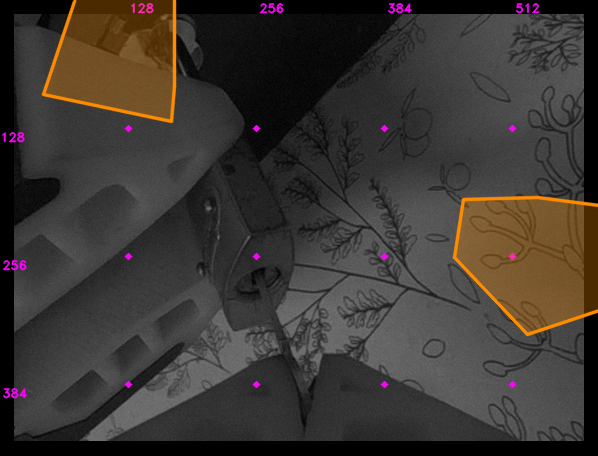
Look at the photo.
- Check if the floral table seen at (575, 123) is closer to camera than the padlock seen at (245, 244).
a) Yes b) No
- b
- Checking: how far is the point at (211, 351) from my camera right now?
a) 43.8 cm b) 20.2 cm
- b
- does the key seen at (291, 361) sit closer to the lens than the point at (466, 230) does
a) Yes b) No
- a
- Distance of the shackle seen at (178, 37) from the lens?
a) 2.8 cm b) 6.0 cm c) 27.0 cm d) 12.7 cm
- d
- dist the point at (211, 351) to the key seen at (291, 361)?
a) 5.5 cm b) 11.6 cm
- b
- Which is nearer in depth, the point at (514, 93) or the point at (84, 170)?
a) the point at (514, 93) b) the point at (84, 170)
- b
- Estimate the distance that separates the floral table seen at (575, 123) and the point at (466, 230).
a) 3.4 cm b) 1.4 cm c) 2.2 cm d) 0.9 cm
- a
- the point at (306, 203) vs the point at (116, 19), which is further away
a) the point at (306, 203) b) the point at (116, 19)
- a
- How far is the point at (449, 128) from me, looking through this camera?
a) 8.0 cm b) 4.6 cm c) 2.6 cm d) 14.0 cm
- d
